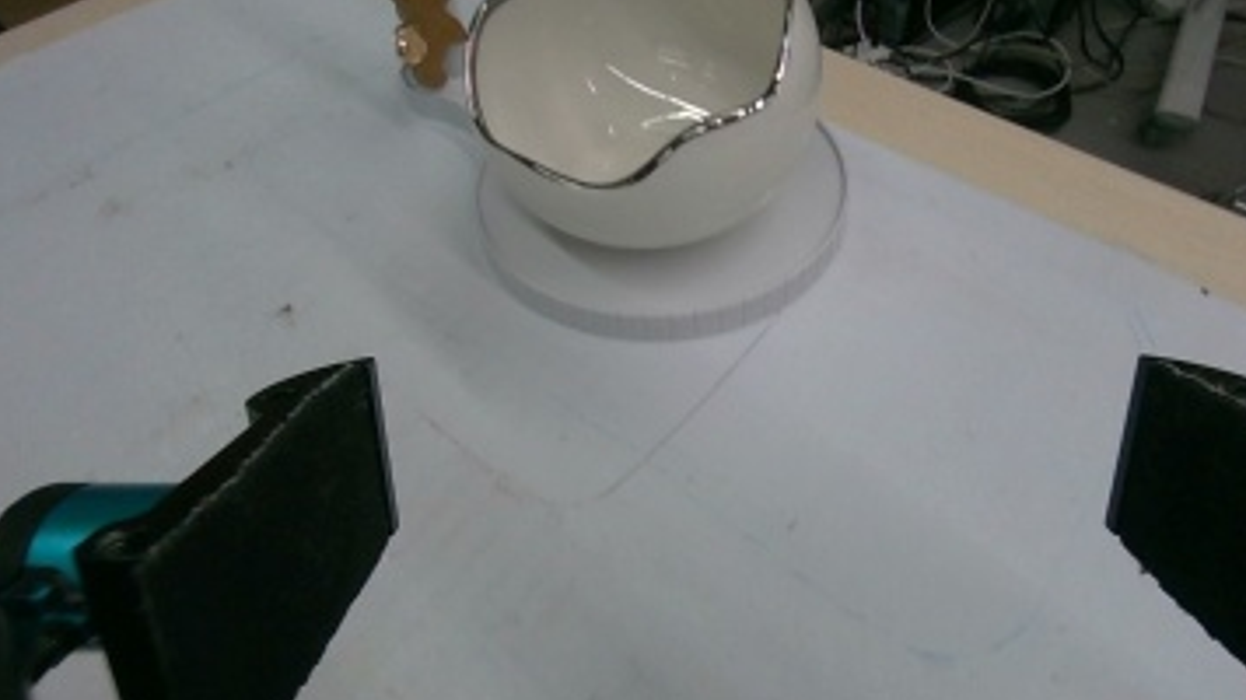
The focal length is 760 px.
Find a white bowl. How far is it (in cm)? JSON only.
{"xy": [645, 75], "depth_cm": 33.6}
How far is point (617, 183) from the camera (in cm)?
25.4
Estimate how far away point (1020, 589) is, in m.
0.239
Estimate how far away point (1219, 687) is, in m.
0.220
